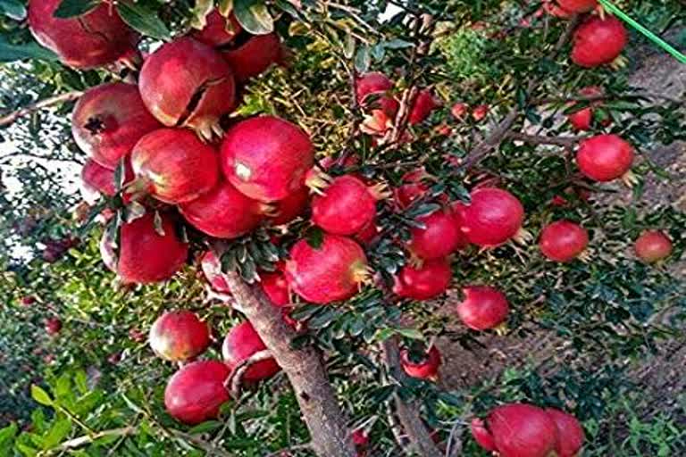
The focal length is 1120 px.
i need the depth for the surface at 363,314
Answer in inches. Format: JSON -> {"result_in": 47.1}
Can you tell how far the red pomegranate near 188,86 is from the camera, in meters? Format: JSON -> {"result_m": 0.983}
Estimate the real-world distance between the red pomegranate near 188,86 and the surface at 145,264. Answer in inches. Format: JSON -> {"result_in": 7.9}
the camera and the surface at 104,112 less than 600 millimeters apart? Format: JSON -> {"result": false}
